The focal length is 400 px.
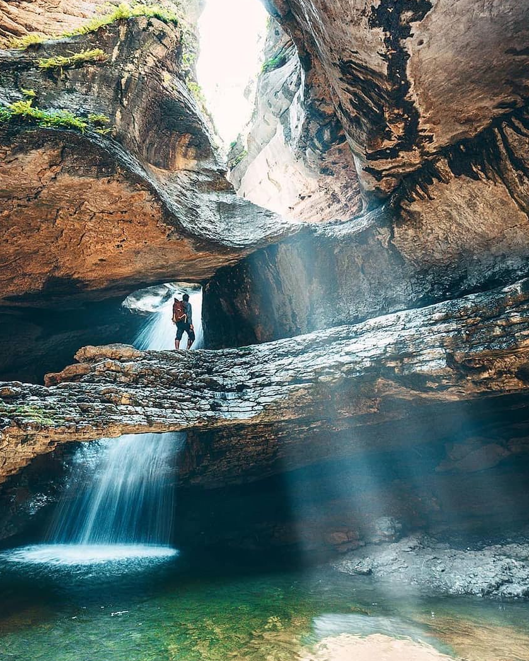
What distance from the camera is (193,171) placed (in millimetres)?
8658

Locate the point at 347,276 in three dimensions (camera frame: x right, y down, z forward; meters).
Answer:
(1.60, -1.08, 7.88)

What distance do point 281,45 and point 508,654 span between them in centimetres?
1522

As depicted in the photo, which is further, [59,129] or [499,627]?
[59,129]

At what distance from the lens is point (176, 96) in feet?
26.8

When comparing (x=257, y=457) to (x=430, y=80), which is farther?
(x=257, y=457)

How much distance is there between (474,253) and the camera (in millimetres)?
6413

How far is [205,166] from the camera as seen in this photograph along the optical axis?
8773 millimetres

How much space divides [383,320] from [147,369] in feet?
12.3

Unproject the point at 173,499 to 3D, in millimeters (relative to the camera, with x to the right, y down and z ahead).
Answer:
(-2146, 3913, 9762)

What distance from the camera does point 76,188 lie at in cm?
638

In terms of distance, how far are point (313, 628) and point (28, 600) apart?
12.6 feet

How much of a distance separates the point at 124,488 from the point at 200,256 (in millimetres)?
6018

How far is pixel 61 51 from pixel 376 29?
18.4ft

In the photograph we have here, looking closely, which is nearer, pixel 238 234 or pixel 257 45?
pixel 238 234

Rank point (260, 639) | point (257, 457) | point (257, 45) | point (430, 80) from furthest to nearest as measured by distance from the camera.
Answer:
point (257, 45) > point (257, 457) > point (430, 80) > point (260, 639)

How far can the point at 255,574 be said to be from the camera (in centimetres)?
675

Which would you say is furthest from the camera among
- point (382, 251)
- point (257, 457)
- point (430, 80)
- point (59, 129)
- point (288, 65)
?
point (288, 65)

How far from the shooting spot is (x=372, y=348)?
6130mm

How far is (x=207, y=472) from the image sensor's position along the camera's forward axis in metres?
9.30

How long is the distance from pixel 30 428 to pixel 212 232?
4.71m

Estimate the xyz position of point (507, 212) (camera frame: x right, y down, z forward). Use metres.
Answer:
(3.50, -1.72, 5.84)

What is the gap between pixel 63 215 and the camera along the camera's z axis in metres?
6.79
